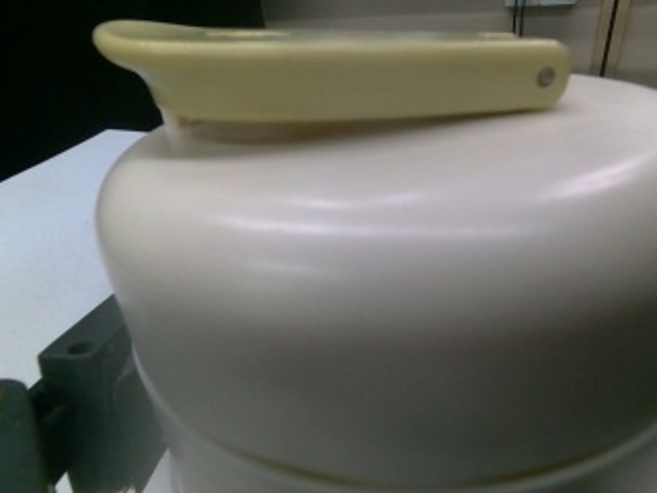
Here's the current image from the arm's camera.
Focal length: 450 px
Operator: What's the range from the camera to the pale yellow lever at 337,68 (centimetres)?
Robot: Estimated at 5.3cm.
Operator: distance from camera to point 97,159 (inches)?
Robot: Estimated at 16.7in.
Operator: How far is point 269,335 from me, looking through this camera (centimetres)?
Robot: Close to 4.5cm.
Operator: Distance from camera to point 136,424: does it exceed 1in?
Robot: yes
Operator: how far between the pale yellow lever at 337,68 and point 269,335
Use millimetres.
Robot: I'd say 32mm.
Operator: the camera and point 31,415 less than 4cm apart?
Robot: no
